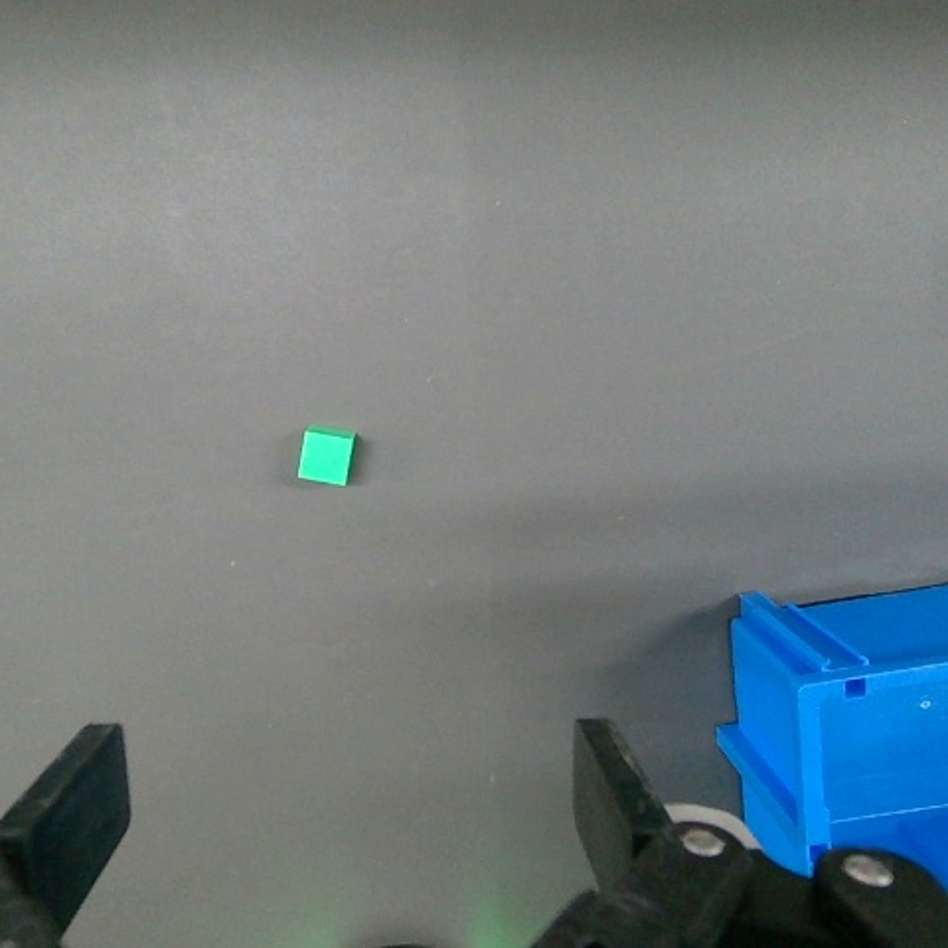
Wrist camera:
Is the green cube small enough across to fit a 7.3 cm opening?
yes
